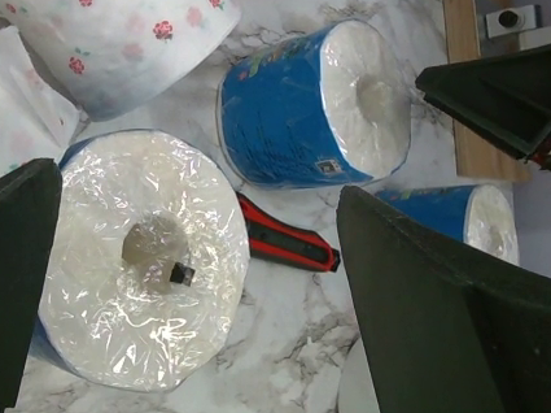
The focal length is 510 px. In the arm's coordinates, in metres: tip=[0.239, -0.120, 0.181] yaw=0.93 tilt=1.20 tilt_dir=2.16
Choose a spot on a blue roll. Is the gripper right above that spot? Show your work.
Blue roll: at (313, 109)
Spot straight below the gripper: (88, 208)
Error right in the picture ≈ 0.155 m
Error up in the picture ≈ 0.067 m
Picture right, in the arm's axes = (cos(yaw), sin(yaw)) = (cos(0.93), sin(0.93)) = (0.598, 0.802)
Picture up, in the arm's axes = (-sin(yaw), cos(yaw)) = (-0.802, 0.598)
Move = error right × picture right + error up × picture up = 0.155 × (0.598, 0.802) + 0.067 × (-0.802, 0.598) = (0.039, 0.164) m
New position = tip + move = (0.239, -0.120) + (0.039, 0.164) = (0.278, 0.044) m
Length of the move = √(0.039² + 0.164²) = 0.169 m
Lined up (within 0.02 m)? 0.169 ≥ 0.02, so no
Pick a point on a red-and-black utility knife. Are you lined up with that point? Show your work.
Red-and-black utility knife: at (276, 242)
Spot straight below the gripper: (88, 208)
Error right in the picture ≈ 0.206 m
Error up in the picture ≈ -0.015 m
Picture right, in the arm's axes = (cos(yaw), sin(yaw)) = (cos(0.93), sin(0.93)) = (0.598, 0.802)
Picture up, in the arm's axes = (-sin(yaw), cos(yaw)) = (-0.802, 0.598)
Move = error right × picture right + error up × picture up = 0.206 × (0.598, 0.802) + (-0.015) × (-0.802, 0.598) = (0.135, 0.156) m
New position = tip + move = (0.239, -0.120) + (0.135, 0.156) = (0.374, 0.036) m
Length of the move = √(0.135² + 0.156²) = 0.206 m
Lined up (within 0.02 m)? 0.206 ≥ 0.02, so no
